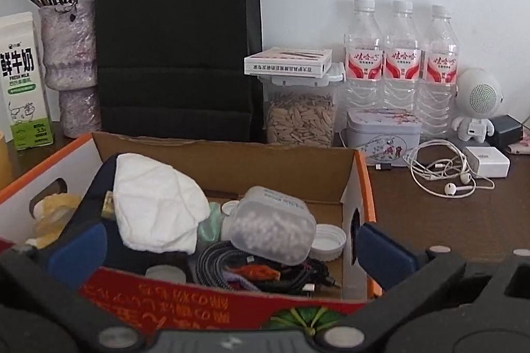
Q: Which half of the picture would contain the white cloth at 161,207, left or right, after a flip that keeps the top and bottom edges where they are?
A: Right
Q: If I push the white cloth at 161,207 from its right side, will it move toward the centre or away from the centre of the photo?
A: Away from the centre
